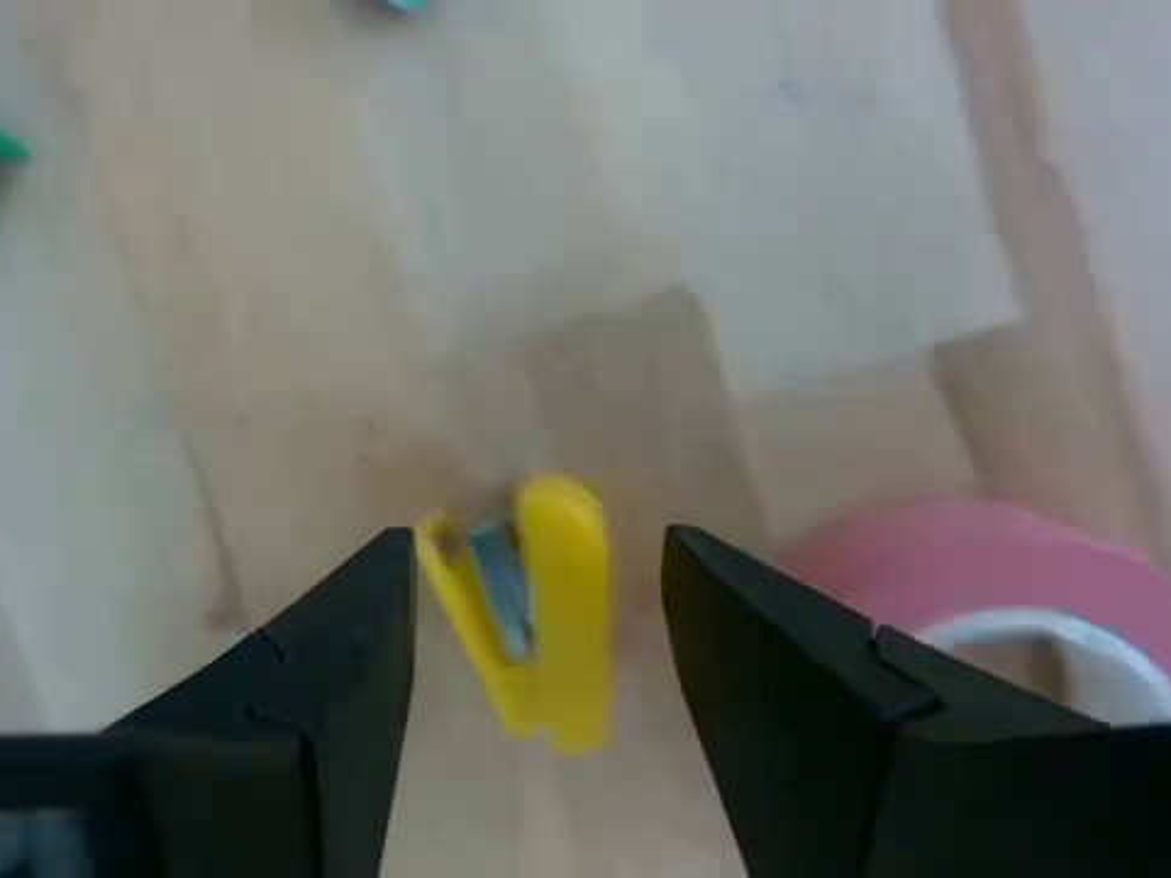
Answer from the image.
In the real world, how wide is the yellow stapler (cm)? Number only.
=> 2.3
Can you estimate how long the yellow stapler is (cm)? Number only.
=> 3.7
Work out how far the pink tape roll is from the camera's viewpoint. Report lengths in cm. Number only.
=> 10.6
